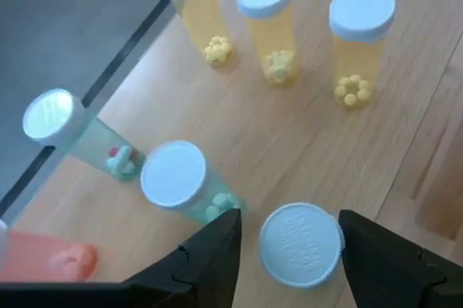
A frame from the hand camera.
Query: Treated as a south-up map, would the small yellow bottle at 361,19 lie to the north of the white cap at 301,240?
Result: no
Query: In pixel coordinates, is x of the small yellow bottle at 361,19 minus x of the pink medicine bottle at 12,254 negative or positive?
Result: positive
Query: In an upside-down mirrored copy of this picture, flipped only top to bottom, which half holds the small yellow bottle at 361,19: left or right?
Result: right
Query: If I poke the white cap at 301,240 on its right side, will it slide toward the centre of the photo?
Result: yes
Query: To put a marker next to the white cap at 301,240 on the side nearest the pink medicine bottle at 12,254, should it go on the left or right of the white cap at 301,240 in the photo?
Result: left
